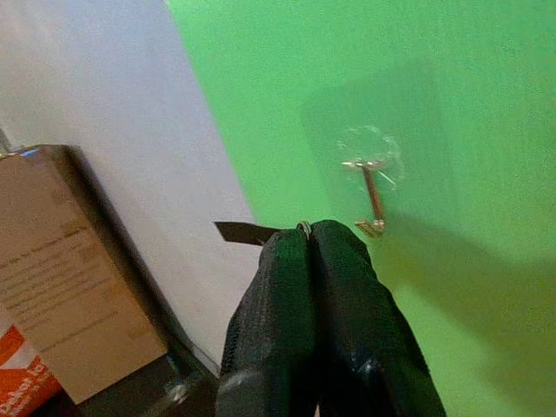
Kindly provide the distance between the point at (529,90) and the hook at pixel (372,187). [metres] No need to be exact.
0.05
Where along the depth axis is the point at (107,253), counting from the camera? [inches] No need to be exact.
22
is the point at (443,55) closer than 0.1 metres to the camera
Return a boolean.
True
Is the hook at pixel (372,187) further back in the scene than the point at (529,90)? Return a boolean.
True
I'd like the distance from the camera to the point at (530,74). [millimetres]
67
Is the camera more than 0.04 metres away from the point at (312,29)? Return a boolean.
True
